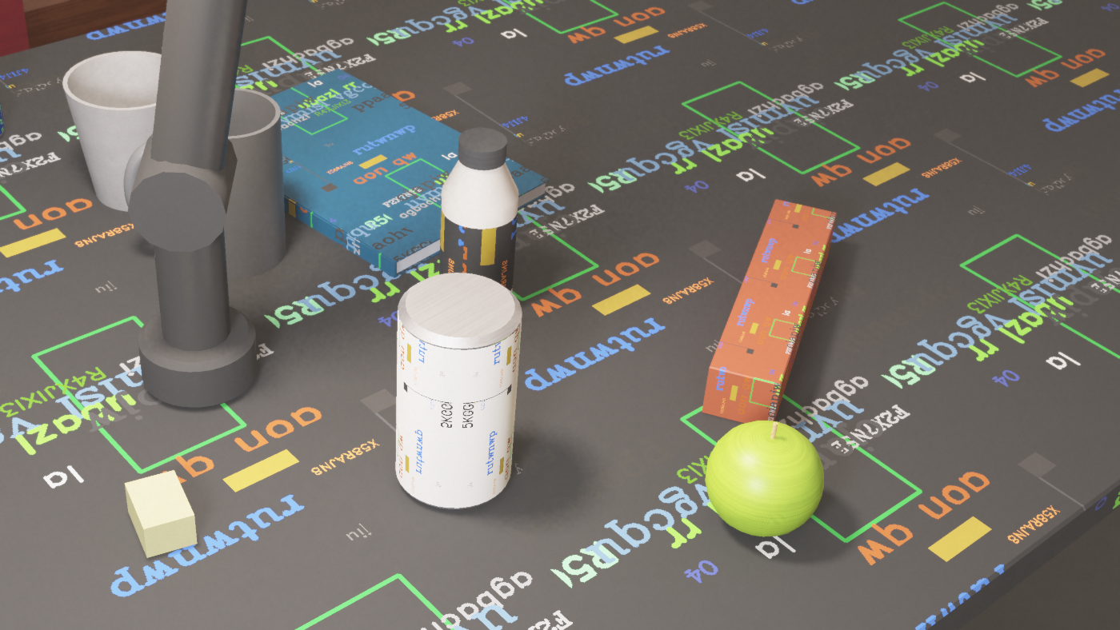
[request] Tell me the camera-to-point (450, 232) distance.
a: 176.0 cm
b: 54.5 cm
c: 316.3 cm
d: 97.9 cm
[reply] d
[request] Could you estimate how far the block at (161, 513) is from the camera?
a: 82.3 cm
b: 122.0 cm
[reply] a
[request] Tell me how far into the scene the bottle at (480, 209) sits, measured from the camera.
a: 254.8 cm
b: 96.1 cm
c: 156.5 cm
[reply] b
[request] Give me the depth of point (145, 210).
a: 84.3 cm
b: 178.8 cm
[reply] a
